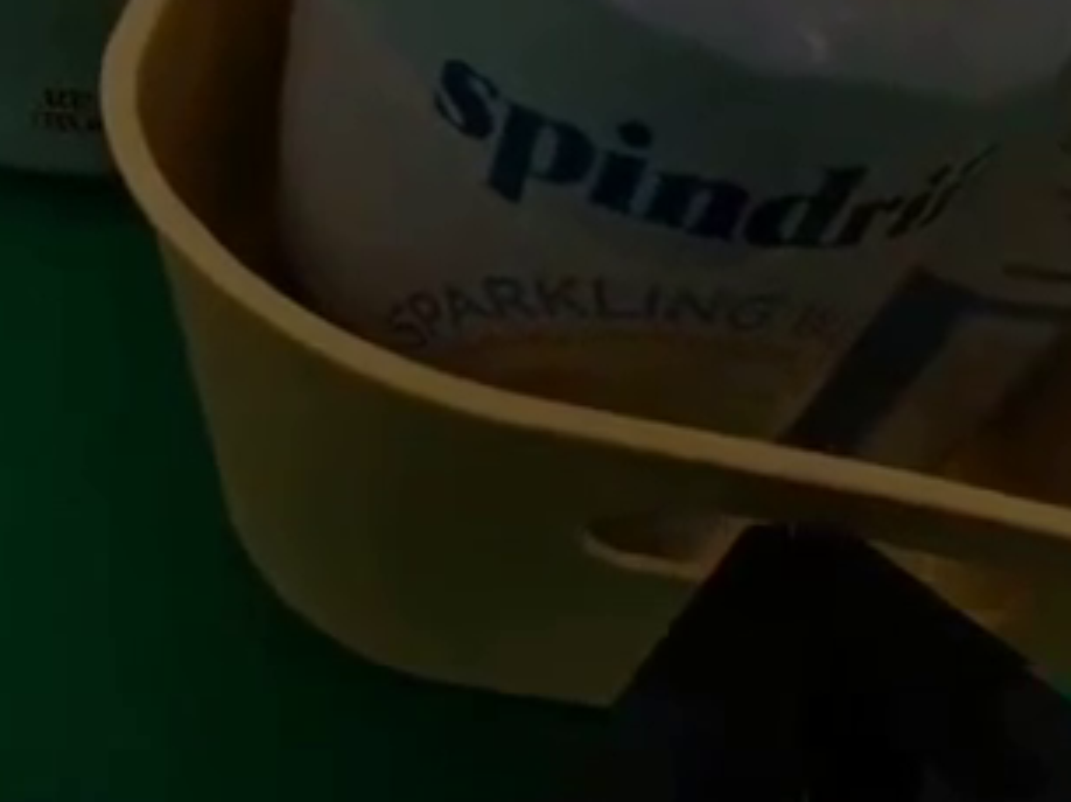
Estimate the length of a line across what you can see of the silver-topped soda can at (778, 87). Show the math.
Physical size ≈ 7.1 cm
Edges: (288, 87), (1048, 87)
Size in pixels = 1048 - 288 = 760 px
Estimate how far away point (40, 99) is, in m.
0.173
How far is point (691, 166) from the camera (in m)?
0.094
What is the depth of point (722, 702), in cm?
6.9
